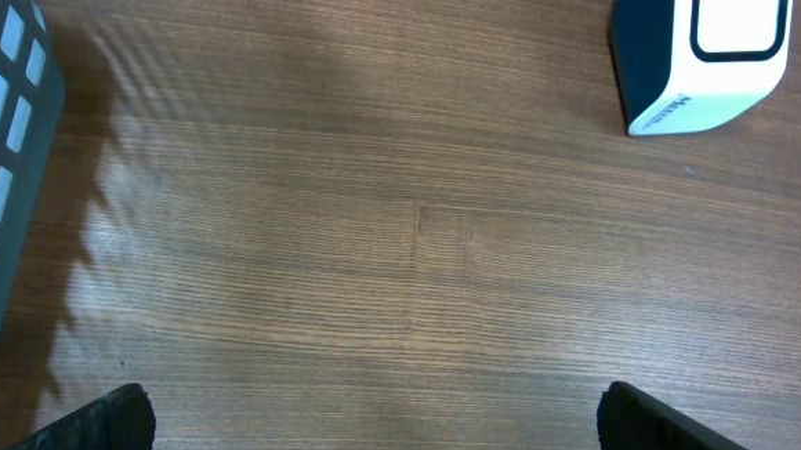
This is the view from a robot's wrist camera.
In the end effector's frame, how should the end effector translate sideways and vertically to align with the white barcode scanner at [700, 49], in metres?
Go 0.202m to the right and 0.063m up.
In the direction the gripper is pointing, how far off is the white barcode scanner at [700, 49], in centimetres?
Around 23.5cm forward.
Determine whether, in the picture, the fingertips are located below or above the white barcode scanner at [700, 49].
The fingertips appear below the white barcode scanner at [700, 49] in the picture.
